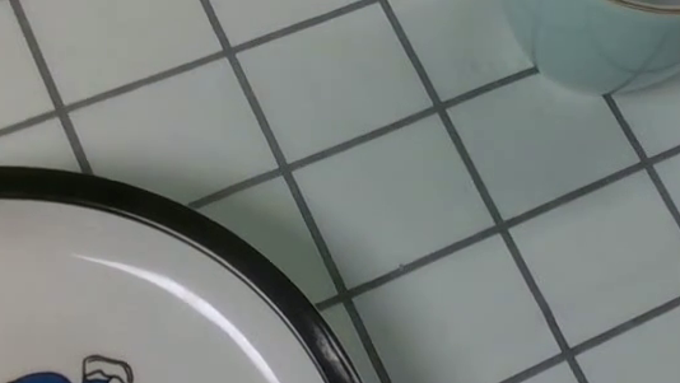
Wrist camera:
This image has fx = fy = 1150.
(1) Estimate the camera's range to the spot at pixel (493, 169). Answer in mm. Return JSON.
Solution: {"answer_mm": 323}
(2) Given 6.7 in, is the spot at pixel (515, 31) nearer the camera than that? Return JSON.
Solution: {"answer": false}
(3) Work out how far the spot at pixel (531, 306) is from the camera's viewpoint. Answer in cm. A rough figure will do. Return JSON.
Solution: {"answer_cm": 31}
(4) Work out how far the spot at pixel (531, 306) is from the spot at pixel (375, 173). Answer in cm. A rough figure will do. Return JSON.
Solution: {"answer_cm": 6}
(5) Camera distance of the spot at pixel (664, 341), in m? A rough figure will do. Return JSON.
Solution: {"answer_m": 0.31}
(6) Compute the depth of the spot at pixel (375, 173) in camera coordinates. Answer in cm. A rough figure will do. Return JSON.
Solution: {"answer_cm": 32}
